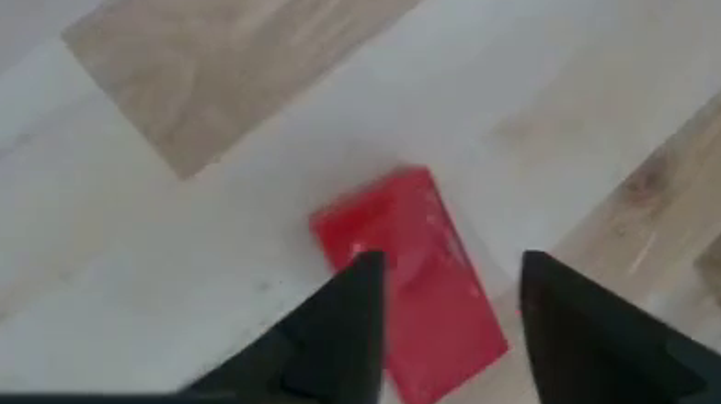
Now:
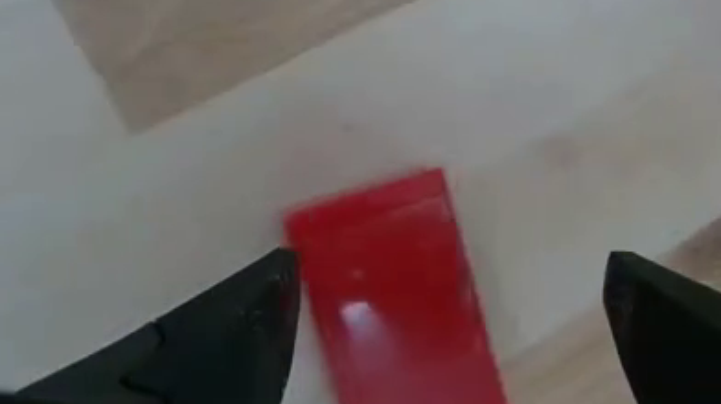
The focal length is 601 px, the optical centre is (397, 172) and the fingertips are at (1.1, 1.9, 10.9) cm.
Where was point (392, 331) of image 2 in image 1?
[408, 294]
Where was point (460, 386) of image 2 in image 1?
[465, 325]
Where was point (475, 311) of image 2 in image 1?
[467, 267]
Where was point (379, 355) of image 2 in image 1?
[402, 313]
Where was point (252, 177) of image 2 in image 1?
[279, 196]
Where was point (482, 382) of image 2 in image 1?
[479, 318]
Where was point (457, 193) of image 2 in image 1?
[439, 179]
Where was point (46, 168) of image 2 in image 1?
[126, 220]
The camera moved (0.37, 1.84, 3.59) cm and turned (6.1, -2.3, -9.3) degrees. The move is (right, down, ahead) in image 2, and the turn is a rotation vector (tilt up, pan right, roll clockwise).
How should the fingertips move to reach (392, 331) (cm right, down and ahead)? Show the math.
In image 1: (408, 294)
Lens distortion: small
Without the rotation = (408, 294) rotated by (-6.1, 2.3, 9.3) degrees = (407, 364)
Disparity in y = 364 - 331 = 33 px
Pixels from centre = 364 - 172 = 192 px
Depth = (focal length * move down - pixels from centre * move ahead) / disparity = (601 * 1.84 - 192 * 3.59) / 33 = (1105.84 - 689.28) / 33 = 416.56 / 33 = 12.6 cm
Right of the camera = (x - centre x) * depth / focal length = (392 - 397) * 12.6 / 601 = -0.1 cm
Down from the camera = (y - centre y) * depth / focal length = (331 - 172) * 12.6 / 601 = 3.3 cm
Offset = (right, down, depth) - fingertips = (-0.1, 3.3, 12.6) - (1.1, 1.9, 10.9) = (-1.2, 1.4, 1.7) cm
Between the fingers? no
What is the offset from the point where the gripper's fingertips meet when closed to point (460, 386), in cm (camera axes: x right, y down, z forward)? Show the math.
In image 1: (465, 325)
Lens distortion: small
Without the rotation = (465, 325) rotated by (-6.1, 2.3, 9.3) degrees = (460, 407)
Disparity in y = 407 - 386 = 21 px
Pixels from centre = 407 - 172 = 235 px
Depth = (focal length * move down - pixels from centre * move ahead) / disparity = (601 * 1.84 - 235 * 3.59) / 21 = (1105.84 - 843.65) / 21 = 262.19 / 21 = 12.5 cm
Right of the camera = (x - centre x) * depth / focal length = (460 - 397) * 12.5 / 601 = 1.3 cm
Down from the camera = (y - centre y) * depth / focal length = (386 - 172) * 12.5 / 601 = 4.5 cm
Offset = (right, down, depth) - fingertips = (1.3, 4.5, 12.5) - (1.1, 1.9, 10.9) = (0.2, 2.6, 1.6) cm
Between the fingers? no
